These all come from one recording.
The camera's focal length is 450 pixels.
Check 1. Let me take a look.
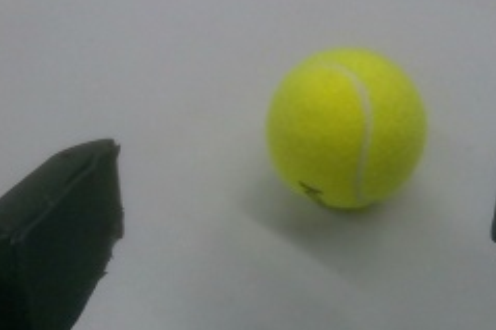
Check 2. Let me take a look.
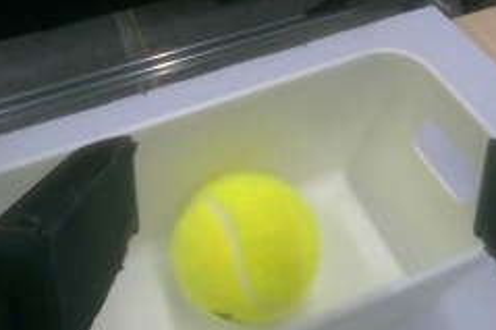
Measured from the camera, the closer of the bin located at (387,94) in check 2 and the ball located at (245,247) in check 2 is the ball.
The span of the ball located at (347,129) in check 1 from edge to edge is 6.4 centimeters.
